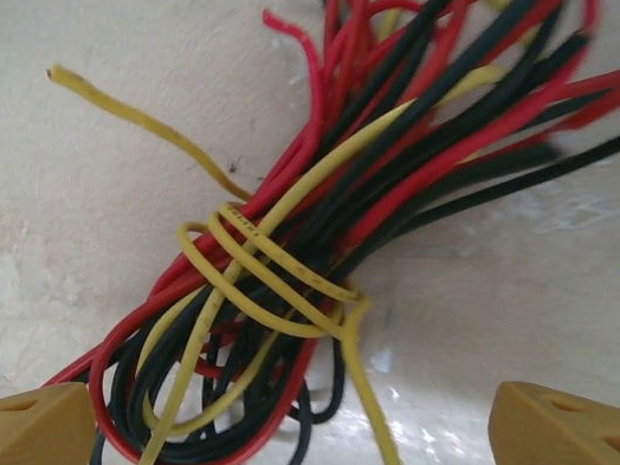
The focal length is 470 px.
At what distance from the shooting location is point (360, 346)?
0.434ft

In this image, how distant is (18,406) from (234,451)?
5.5 cm

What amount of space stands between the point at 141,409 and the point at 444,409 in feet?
0.26

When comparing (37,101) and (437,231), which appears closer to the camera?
(437,231)

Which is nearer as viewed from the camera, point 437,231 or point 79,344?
point 437,231

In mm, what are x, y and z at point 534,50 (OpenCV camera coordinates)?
(42, -34, 89)

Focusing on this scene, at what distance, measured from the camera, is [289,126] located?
5.24 inches

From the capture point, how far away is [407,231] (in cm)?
12.3

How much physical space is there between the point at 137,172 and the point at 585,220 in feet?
0.41

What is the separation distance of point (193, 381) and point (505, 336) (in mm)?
92

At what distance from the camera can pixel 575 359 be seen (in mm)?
121

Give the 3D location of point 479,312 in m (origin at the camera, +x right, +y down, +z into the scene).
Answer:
(0.045, 0.021, 0.125)

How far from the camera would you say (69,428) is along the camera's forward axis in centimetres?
8.4

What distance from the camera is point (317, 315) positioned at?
9.9 centimetres

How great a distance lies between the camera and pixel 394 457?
0.13 m

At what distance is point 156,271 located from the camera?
0.475 feet

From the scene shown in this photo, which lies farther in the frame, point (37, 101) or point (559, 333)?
point (37, 101)
